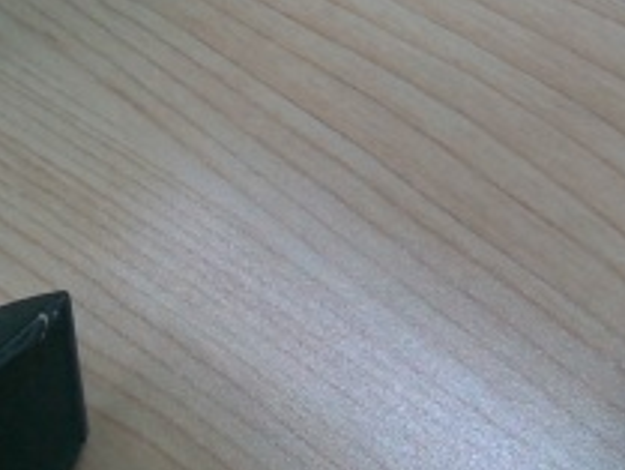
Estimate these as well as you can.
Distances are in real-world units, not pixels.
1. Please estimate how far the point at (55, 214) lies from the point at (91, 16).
approx. 1.9 inches
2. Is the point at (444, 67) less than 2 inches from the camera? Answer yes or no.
no
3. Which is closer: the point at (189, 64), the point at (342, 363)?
the point at (342, 363)
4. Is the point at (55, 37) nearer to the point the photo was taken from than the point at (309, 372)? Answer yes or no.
no
